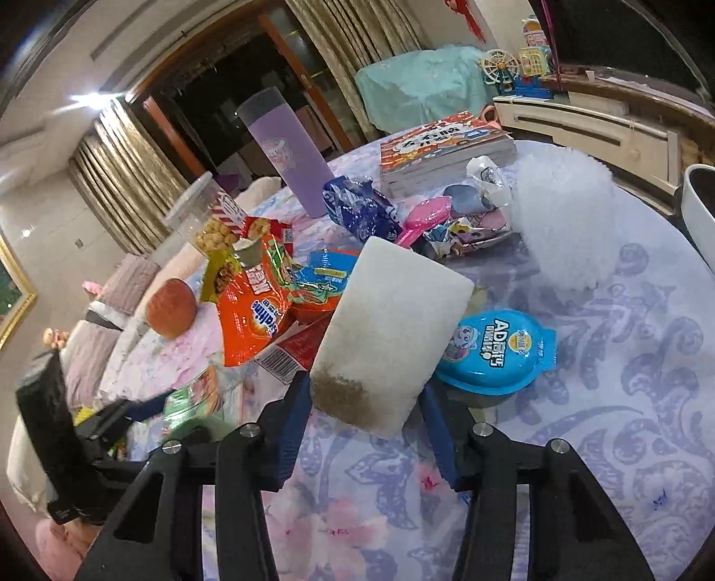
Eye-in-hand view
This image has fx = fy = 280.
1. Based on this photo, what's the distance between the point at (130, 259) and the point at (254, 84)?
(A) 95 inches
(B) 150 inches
A
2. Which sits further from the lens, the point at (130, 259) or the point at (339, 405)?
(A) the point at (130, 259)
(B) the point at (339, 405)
A
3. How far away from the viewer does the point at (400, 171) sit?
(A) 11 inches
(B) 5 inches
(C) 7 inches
A
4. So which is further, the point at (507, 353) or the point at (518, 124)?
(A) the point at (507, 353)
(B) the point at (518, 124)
B
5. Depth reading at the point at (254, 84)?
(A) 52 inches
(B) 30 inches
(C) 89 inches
C
